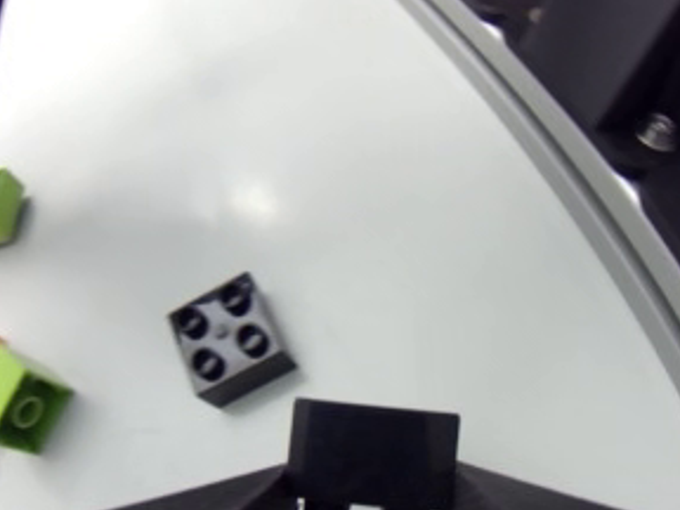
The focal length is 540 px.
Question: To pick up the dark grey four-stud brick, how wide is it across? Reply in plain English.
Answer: It measures about 1.2 inches.

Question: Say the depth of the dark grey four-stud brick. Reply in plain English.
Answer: 6.4 inches or so.

